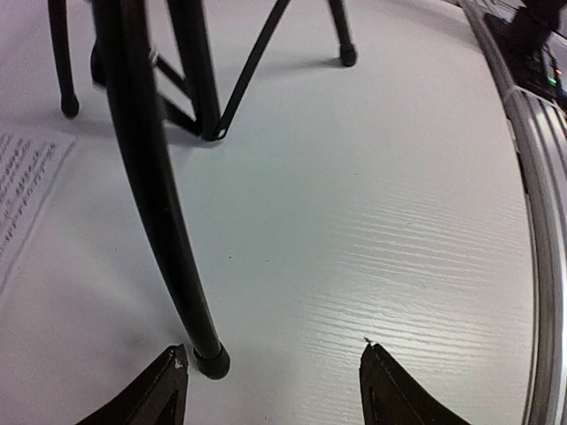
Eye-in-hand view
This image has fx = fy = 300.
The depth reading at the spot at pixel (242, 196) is 8.2 inches.
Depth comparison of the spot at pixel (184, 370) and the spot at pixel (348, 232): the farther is the spot at pixel (348, 232).
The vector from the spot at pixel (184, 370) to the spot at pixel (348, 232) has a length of 5.5 inches.
